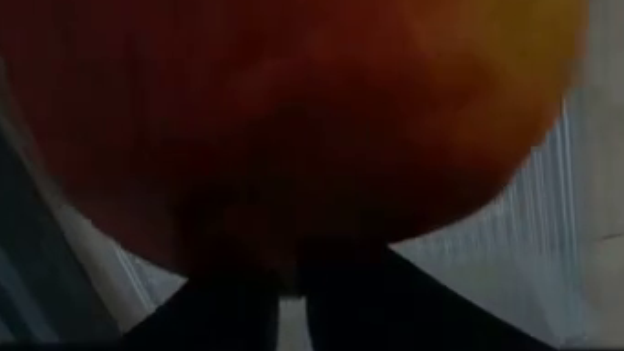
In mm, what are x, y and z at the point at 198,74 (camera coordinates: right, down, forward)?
(-15, -14, 77)

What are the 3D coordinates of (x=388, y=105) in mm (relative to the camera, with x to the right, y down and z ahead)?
(10, -10, 82)

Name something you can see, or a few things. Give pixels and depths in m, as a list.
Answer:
- apple [275, 13]: 0.075 m

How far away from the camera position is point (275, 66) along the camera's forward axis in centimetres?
7.8

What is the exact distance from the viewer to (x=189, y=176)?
0.084 meters

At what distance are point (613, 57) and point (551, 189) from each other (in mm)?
35

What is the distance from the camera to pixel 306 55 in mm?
77

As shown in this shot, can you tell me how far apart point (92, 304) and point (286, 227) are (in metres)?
0.111

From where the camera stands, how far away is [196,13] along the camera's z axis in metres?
0.074

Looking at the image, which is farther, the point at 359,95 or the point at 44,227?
the point at 44,227

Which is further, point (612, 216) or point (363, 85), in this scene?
point (612, 216)

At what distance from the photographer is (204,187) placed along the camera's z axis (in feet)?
0.278

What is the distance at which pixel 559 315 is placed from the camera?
17.7 centimetres

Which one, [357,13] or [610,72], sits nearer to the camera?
[357,13]

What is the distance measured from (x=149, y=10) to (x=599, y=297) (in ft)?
0.492

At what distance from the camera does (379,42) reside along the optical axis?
0.256ft

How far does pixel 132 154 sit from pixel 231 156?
1.4 centimetres

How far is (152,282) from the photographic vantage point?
0.569ft
